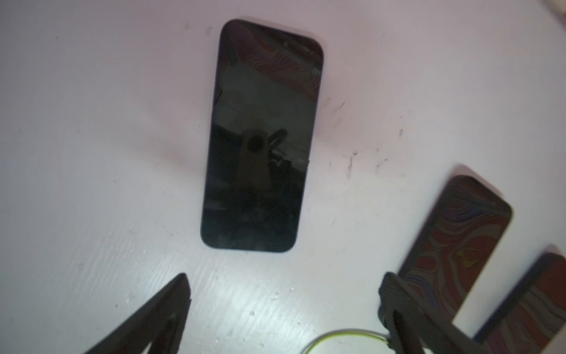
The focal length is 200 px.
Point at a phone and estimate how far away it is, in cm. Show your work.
Pixel: (270, 60)
Edge pixels: (210, 131), (310, 142)
Apparent span = √((310 − 210)² + (142 − 131)²) = 101 px
Real span ≈ 7.0 cm
Distance from the camera = focal length × real span ÷ apparent span = 200 × 7.0 ÷ 101 = 13.9 cm
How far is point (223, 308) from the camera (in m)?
0.155
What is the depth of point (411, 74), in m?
0.161
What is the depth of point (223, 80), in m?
0.130
